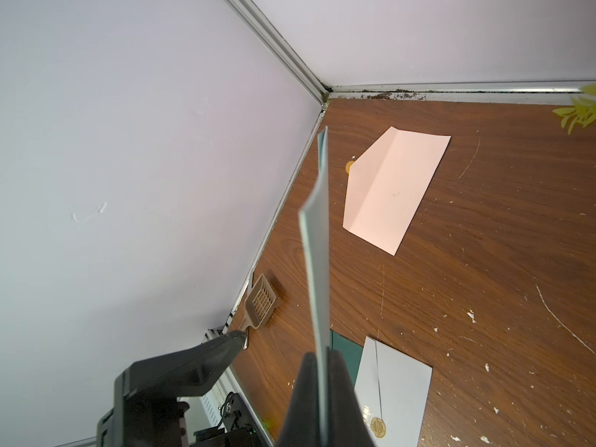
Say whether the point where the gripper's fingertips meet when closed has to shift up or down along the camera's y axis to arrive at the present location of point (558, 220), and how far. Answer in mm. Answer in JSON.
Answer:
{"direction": "up", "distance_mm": 54}

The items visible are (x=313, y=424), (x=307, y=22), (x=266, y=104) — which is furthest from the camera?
(x=266, y=104)

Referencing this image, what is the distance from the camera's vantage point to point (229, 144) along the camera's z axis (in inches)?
24.48

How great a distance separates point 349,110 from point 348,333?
544mm

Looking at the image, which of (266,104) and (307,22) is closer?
(307,22)

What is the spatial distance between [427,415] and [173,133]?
2.145ft

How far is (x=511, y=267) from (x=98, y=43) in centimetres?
73.7

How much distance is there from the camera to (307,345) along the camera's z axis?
1.668 ft

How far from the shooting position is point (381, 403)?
1.266ft

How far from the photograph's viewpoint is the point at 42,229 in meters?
0.469

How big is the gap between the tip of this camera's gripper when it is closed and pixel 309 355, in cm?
0.6

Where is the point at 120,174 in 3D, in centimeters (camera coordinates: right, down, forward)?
(-35.1, -9.0, 51.3)

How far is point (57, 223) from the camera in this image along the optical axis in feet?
1.570

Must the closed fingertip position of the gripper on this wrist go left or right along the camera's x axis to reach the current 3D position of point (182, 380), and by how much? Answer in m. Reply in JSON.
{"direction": "left", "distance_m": 0.094}

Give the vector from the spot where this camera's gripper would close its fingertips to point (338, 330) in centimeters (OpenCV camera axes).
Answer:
(7.3, 14.1, 38.2)

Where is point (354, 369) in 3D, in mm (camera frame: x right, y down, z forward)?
(100, 236, 430)

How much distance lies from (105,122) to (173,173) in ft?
0.451

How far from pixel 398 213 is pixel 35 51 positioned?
25.50 inches

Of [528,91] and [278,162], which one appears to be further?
[278,162]

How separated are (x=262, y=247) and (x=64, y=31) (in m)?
0.549

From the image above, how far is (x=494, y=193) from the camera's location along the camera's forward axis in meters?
0.385

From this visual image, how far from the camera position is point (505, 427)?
0.290 metres

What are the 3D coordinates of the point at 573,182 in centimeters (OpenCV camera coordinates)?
(37.9, -5.2, 32.5)

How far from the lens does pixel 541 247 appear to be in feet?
1.063

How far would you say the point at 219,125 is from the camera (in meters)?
0.597

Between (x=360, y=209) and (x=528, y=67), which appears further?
(x=360, y=209)

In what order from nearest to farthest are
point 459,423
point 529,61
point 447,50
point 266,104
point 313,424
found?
point 313,424
point 459,423
point 529,61
point 447,50
point 266,104
